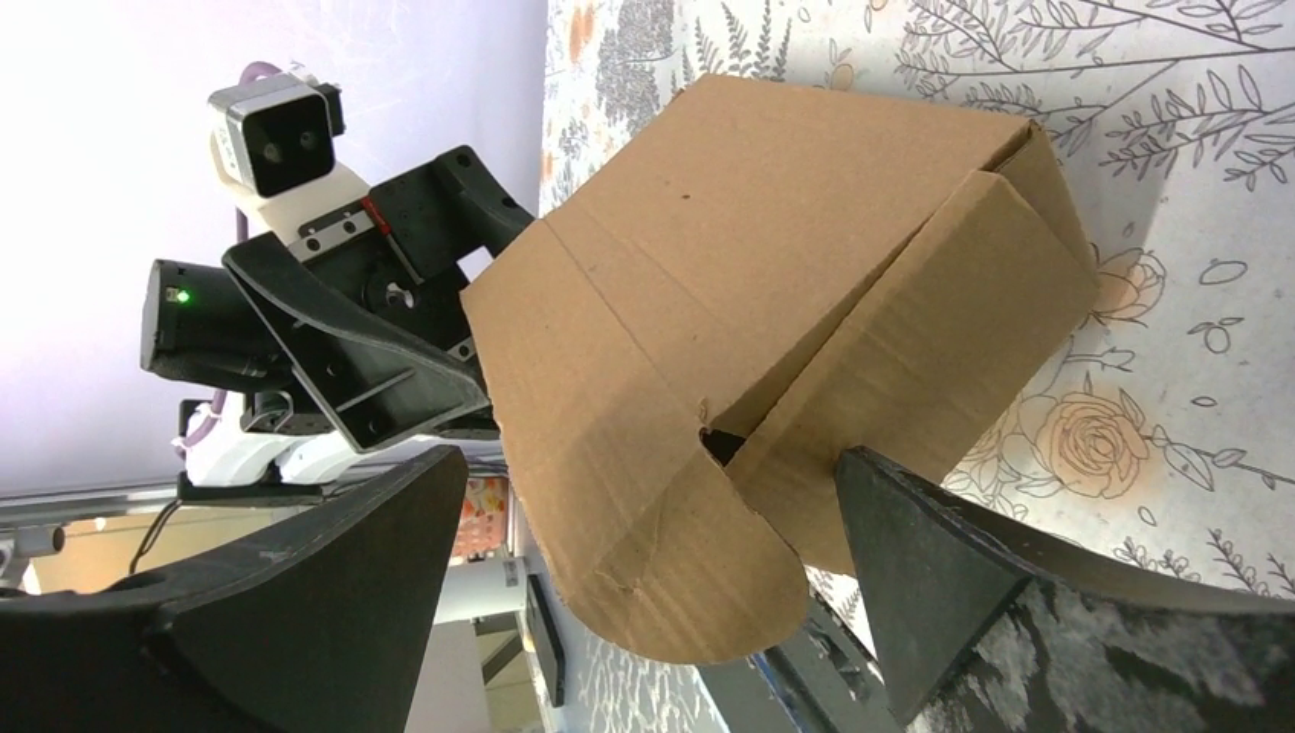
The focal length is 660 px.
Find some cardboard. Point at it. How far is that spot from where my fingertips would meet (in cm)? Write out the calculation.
Where the fingertips would meet: at (650, 455), depth ≈ 14.9 cm
Cardboard: at (807, 281), depth ≈ 14.5 cm
Forward = object depth - fingertip depth = 14.5 - 14.9 = -0.4 cm
Right of the fingertips ≈ 3.5 cm
Down from the fingertips ≈ -3.9 cm
Straight-line distance = √(forward² + right² + down²) = √((-0.4)² + 3.5² + (-3.9)²) = 5.3 cm
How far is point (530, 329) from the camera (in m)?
0.21
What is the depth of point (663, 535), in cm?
13.5
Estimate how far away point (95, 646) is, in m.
0.05
